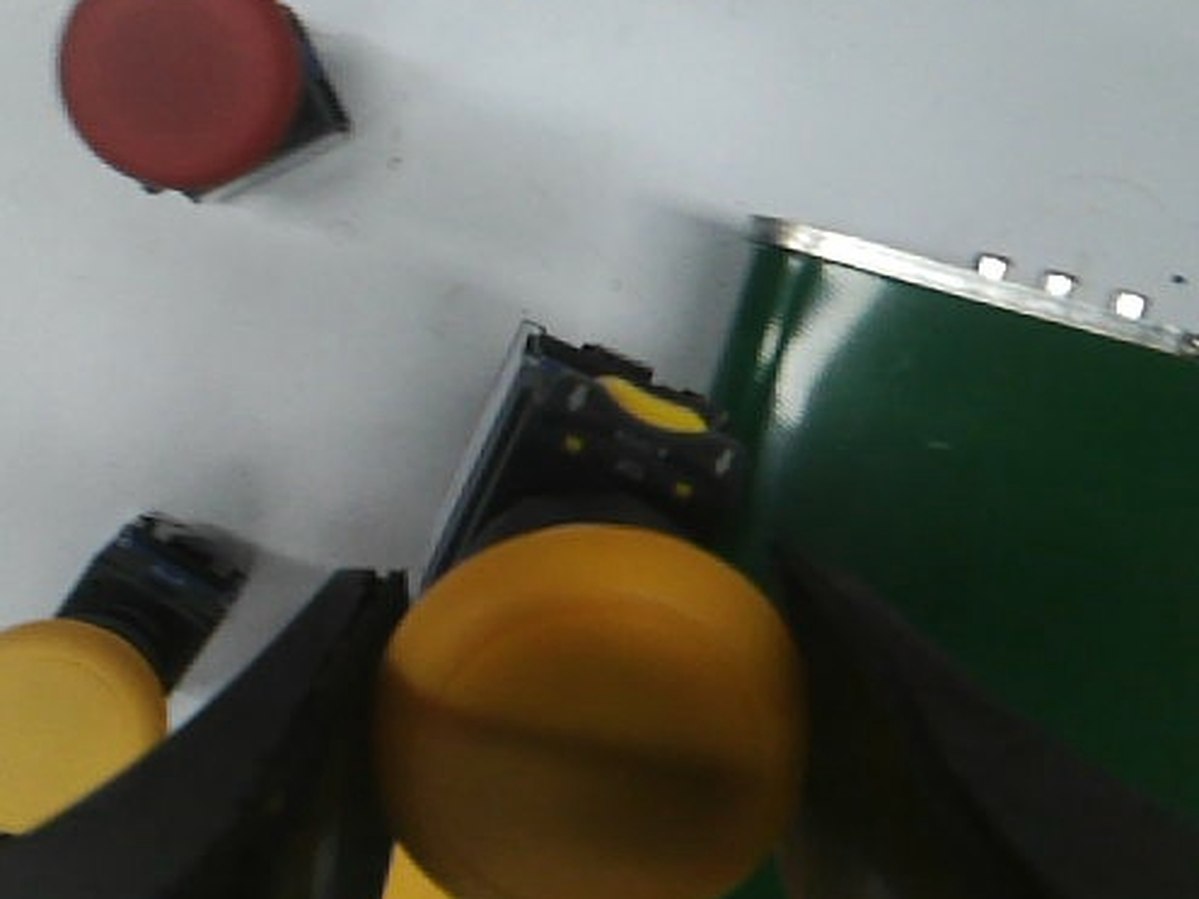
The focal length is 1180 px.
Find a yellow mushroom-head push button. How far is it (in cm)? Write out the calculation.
Position in the image: (593, 697)
Endpoints: (375, 731), (803, 731)
Apparent size = 803 − 375 = 428 px
Real size ≈ 3.8 cm
Depth = focal length × real size ÷ apparent size = 1180 × 3.8 ÷ 428 = 10.5 cm
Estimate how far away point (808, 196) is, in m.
0.281
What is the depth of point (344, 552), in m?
0.281
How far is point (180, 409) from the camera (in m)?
0.273
